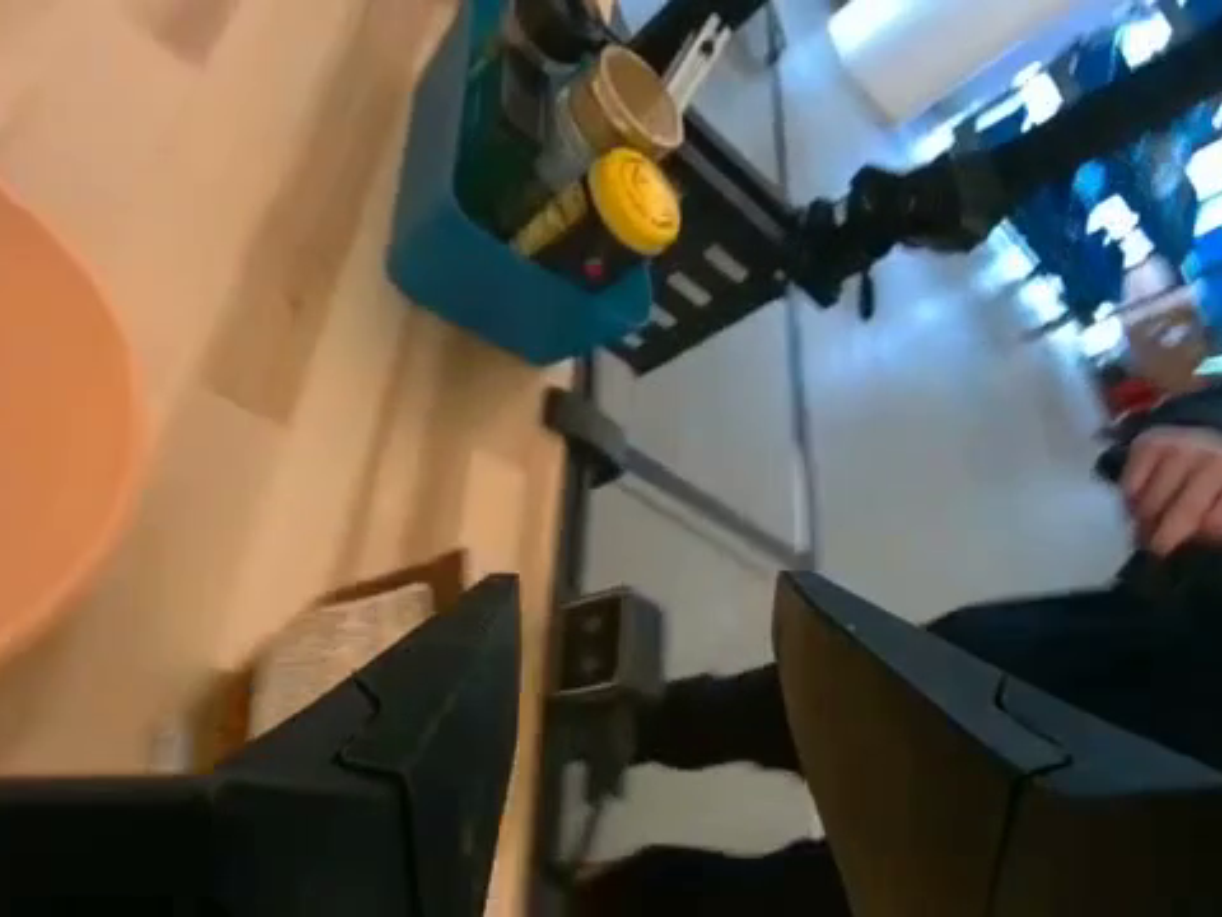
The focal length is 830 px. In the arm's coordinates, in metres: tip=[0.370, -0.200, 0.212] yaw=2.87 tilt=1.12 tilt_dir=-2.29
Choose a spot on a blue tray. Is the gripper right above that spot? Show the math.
Blue tray: at (459, 271)
Spot straight below the gripper: (132, 841)
Gap right in the picture ≈ 0.057 m
Gap up in the picture ≈ 0.246 m
Picture right, in the arm's axes = (cos(yaw), sin(yaw)) = (cos(2.87), sin(2.87)) = (-0.963, 0.268)
Picture up, in the arm's axes = (-sin(yaw), cos(yaw)) = (-0.268, -0.963)
Move = gap right × picture right + gap up × picture up = 0.057 × (-0.963, 0.268) + 0.246 × (-0.268, -0.963) = (-0.121, -0.222) m
Goal = tip + move = (0.370, -0.200) + (-0.121, -0.222) = (0.249, -0.422) m
Distance to move = √((-0.121)² + (-0.222)²) = 0.253 m
Lined up (within 0.02 m)? 0.253 ≥ 0.02, so no
